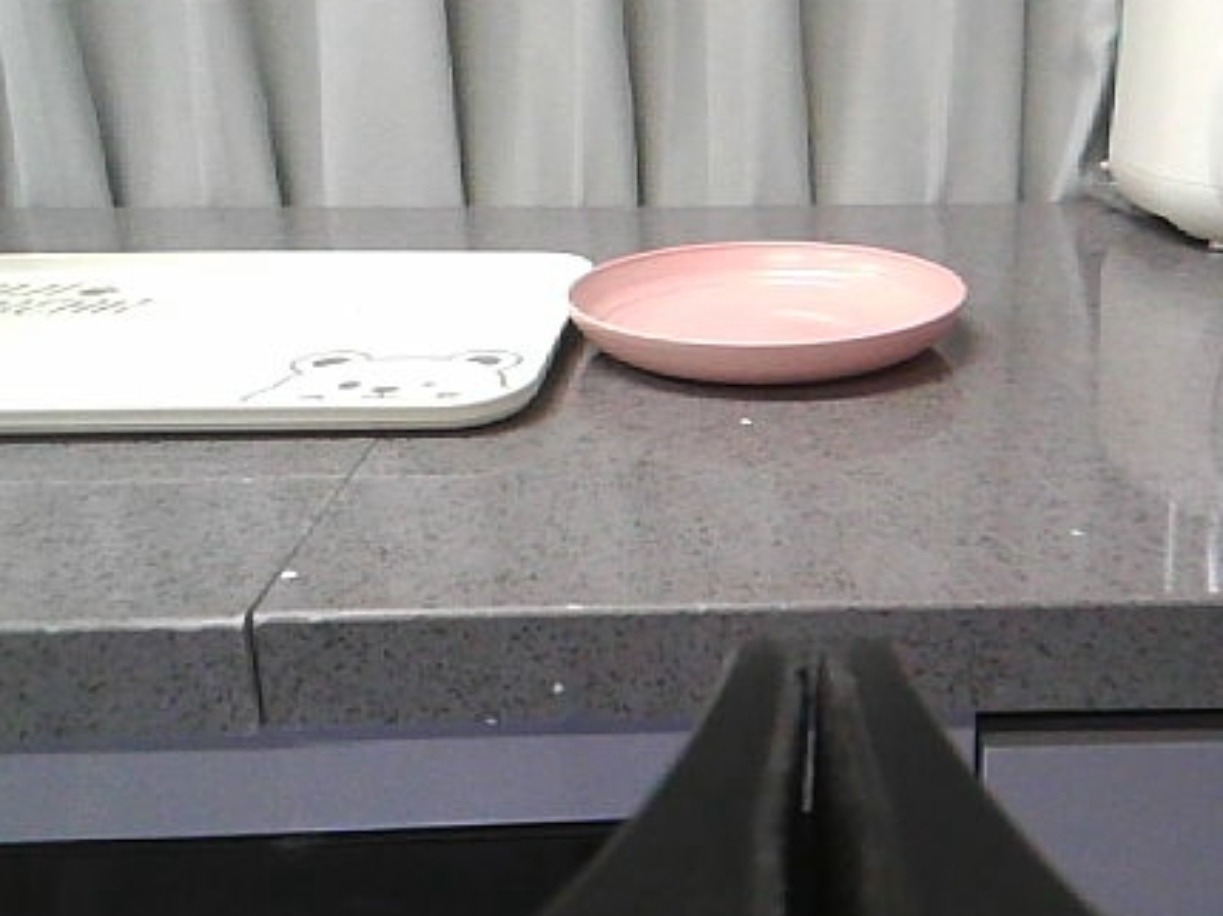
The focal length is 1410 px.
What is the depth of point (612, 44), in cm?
100.6
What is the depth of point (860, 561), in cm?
46.7
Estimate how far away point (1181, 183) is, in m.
0.89
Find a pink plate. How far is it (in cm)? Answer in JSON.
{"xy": [769, 305], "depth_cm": 74.3}
